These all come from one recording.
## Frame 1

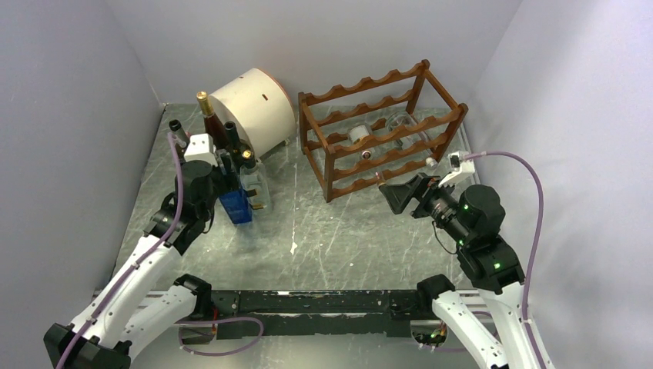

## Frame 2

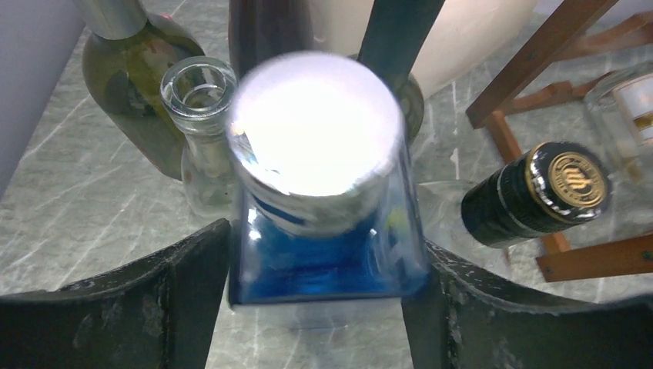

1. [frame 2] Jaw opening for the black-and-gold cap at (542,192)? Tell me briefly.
The width across the black-and-gold cap at (542,192) works out to 28 millimetres.
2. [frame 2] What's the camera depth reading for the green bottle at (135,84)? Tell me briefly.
The camera is separated from the green bottle at (135,84) by 188 millimetres.
